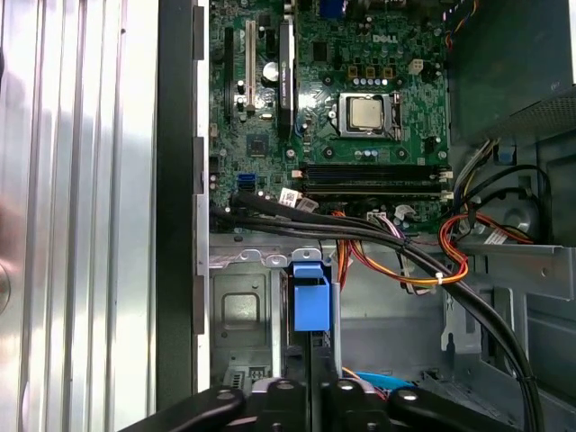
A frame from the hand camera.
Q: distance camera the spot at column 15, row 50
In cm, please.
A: 36 cm.
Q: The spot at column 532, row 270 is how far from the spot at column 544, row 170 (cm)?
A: 18 cm.
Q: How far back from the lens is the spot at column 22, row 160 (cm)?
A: 35 cm.
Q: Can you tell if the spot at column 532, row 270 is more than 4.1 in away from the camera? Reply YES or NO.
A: YES.
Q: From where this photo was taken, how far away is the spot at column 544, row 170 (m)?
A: 0.37 m.
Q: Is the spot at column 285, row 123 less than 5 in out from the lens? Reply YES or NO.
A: NO.
